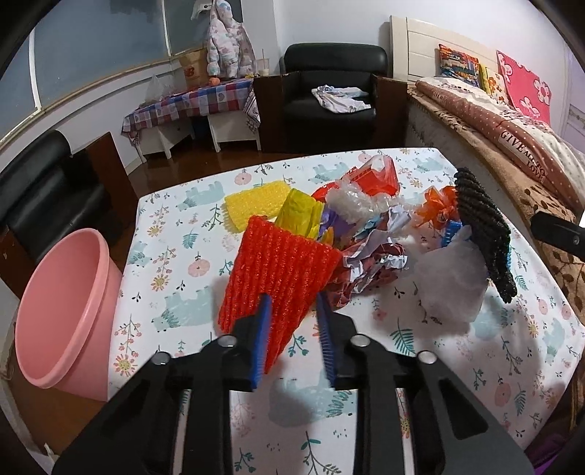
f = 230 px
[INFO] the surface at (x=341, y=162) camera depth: 12 inches
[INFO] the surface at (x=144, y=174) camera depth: 60 inches
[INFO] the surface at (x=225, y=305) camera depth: 6 inches
